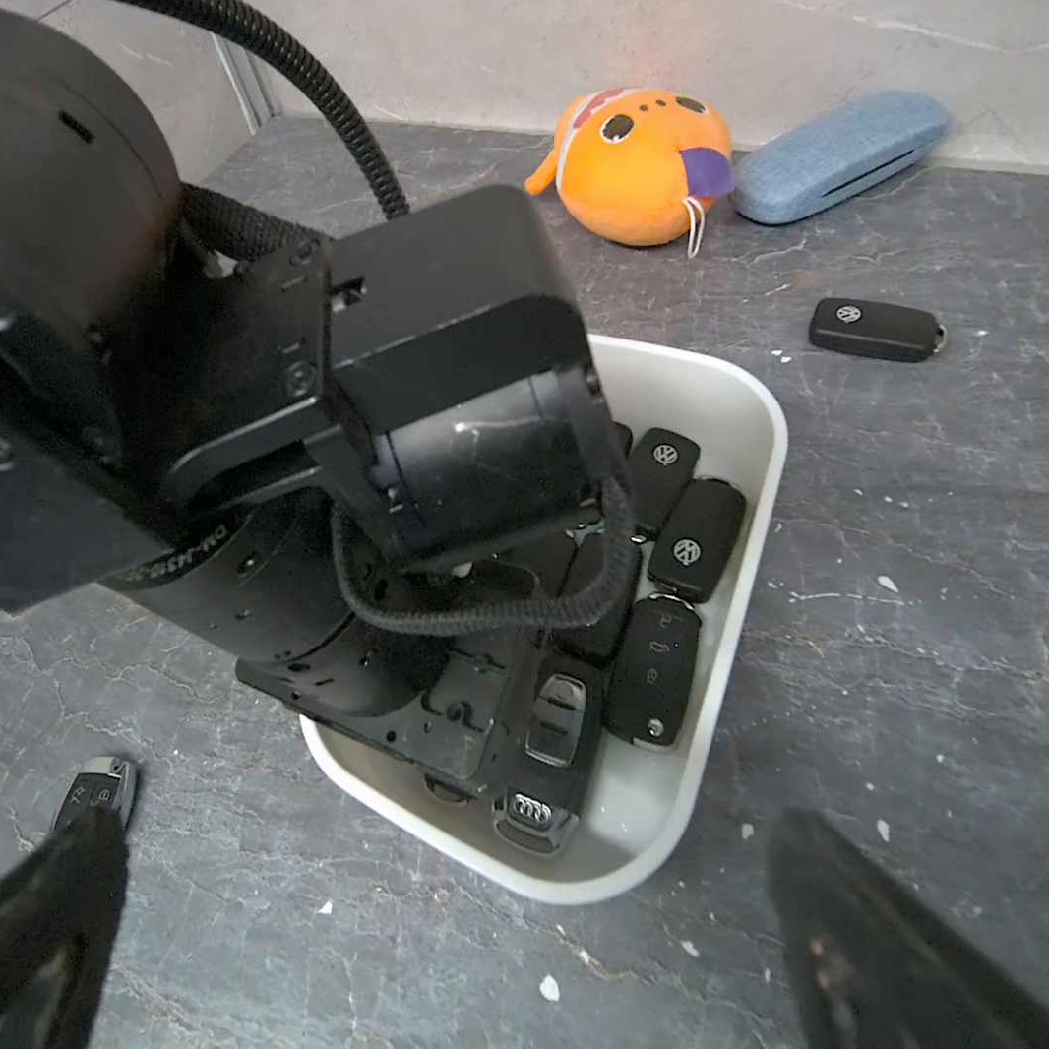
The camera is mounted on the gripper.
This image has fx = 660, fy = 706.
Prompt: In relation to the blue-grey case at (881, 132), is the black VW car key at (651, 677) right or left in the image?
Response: left

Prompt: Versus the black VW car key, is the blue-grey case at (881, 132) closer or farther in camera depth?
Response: farther

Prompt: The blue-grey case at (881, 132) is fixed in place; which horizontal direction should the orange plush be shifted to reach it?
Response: right

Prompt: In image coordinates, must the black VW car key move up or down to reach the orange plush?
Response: up

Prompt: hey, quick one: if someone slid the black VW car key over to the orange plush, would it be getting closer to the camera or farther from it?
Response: farther

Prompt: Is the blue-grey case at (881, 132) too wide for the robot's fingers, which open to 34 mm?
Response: Yes.

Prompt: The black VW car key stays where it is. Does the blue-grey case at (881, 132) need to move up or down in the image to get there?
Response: down

